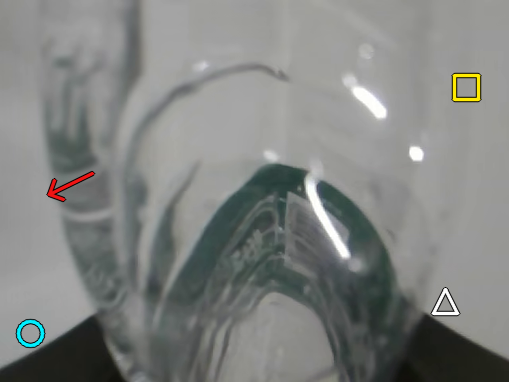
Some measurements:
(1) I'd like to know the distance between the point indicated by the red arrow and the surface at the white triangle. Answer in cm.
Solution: 34.8
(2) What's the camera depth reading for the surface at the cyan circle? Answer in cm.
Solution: 24.8
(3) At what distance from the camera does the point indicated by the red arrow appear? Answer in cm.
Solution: 24.3
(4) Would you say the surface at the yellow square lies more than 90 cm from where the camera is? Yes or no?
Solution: no
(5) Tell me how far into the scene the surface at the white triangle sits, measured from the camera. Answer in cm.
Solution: 37.1
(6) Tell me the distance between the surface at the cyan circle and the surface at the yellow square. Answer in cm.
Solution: 41.1
